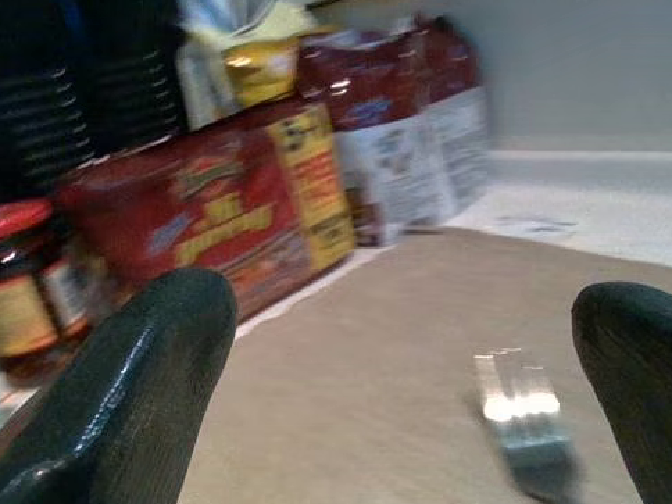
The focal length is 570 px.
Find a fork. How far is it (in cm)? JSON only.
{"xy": [535, 449], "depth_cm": 22.7}
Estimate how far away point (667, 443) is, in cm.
7.6
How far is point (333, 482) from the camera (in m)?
0.233
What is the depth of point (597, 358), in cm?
9.4
